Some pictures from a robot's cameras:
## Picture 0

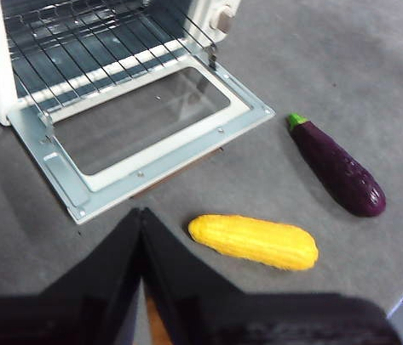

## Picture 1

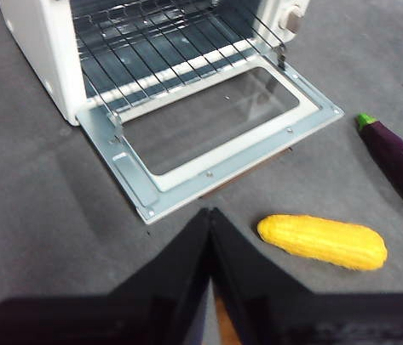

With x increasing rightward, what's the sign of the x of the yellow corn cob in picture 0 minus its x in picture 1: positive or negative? negative
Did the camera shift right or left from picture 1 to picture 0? right
